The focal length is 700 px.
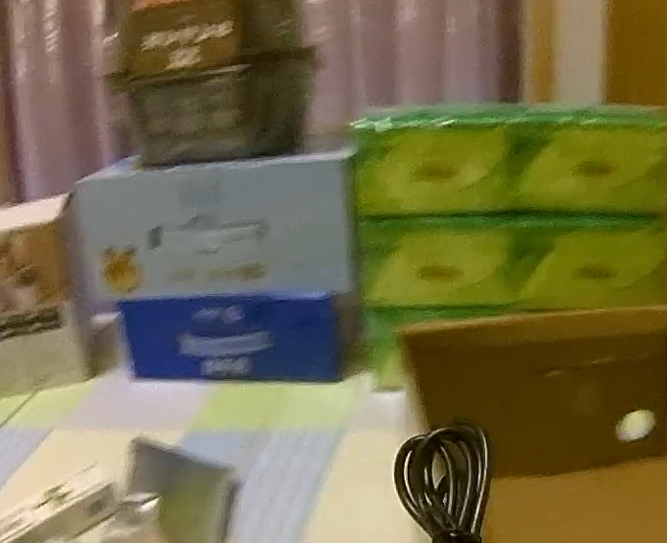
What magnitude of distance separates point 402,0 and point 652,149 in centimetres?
109.7

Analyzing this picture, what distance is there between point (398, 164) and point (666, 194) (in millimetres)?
219

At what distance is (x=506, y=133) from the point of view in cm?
55.8

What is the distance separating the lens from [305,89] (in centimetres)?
64.4

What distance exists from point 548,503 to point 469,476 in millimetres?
362

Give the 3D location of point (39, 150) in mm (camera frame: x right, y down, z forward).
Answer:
(-743, -331, 1694)

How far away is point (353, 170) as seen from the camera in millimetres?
599

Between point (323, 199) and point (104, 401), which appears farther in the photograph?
point (104, 401)

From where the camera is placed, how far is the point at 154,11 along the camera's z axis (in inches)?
23.84

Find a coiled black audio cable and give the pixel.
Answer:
[445,537]

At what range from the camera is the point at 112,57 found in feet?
2.108

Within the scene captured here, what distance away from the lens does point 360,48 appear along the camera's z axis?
1548 mm

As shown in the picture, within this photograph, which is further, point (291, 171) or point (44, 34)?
point (44, 34)

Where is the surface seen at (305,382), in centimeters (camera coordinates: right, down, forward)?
(-2.7, 10.4, 67.7)

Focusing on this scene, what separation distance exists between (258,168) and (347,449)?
0.253 meters

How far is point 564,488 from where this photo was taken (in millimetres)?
476

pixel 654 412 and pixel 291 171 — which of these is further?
pixel 291 171

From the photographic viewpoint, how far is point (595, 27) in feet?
2.479
